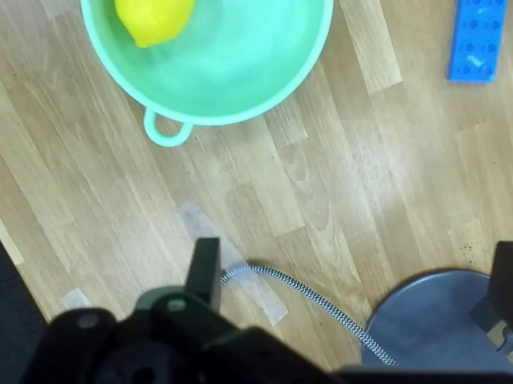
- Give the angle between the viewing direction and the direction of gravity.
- about 16°
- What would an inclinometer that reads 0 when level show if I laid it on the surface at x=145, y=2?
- about 1°
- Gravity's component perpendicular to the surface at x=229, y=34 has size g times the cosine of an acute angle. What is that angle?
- about 2°
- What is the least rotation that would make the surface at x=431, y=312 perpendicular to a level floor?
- about 88°
